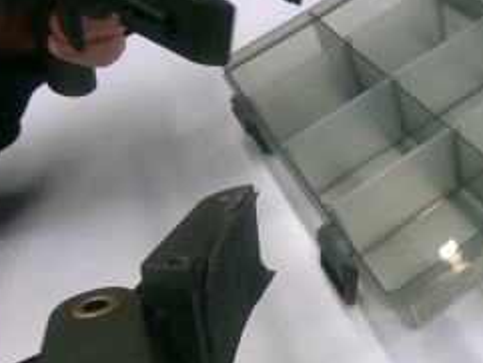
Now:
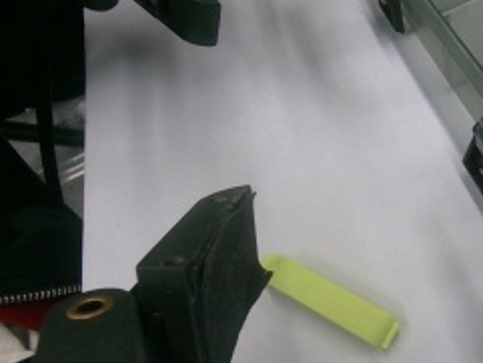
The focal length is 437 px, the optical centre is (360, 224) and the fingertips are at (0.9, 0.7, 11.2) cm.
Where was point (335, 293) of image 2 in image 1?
out of view
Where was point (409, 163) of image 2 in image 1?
[280, 271]
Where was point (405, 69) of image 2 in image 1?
[274, 184]
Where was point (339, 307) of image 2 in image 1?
out of view
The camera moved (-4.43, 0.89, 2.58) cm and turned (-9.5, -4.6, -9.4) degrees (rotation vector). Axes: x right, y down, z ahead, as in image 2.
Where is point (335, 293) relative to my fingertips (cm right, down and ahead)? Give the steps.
Same point in image 1: out of view, so can't triangulate
Depth ≈ 16.5 cm
Right of the camera = (x - centre x) · depth / focal length = (335 - 360) · 16.5 / 437 = -0.9 cm
Down from the camera = (y - centre y) · depth / focal length = (293 - 224) · 16.5 / 437 = 2.6 cm
From the fingertips = (right, down, depth) - fingertips = (-0.9, 2.6, 16.5) - (0.9, 0.7, 11.2) = (-1.8, 1.9, 5.3) cm
Between the fingers? no
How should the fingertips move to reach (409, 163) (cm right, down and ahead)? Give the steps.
Same point in image 1: (280, 271)
Lens distortion: small
Without the rotation = (280, 271) rotated by (9.5, 4.6, 9.4) degrees = (315, 188)
Disparity in x = 315 - 409 = -94 px
Pixels from centre = 315 - 360 = -45 px
Depth = (focal length · move right - pixels from centre · move ahead) / disparity = (437 · (-4.43) - (-45) · 2.58) / (-94) = (-1935.91 - (-116.1)) / (-94) = -1819.81 / (-94) = 19.4 cm
Right of the camera = (x - centre x) · depth / focal length = (409 - 360) · 19.4 / 437 = 2.2 cm
Down from the camera = (y - centre y) · depth / focal length = (163 - 224) · 19.4 / 437 = -2.7 cm
From the fingertips = (right, down, depth) - fingertips = (2.2, -2.7, 19.4) - (0.9, 0.7, 11.2) = (1.3, -3.4, 8.2) cm
Between the fingers? no
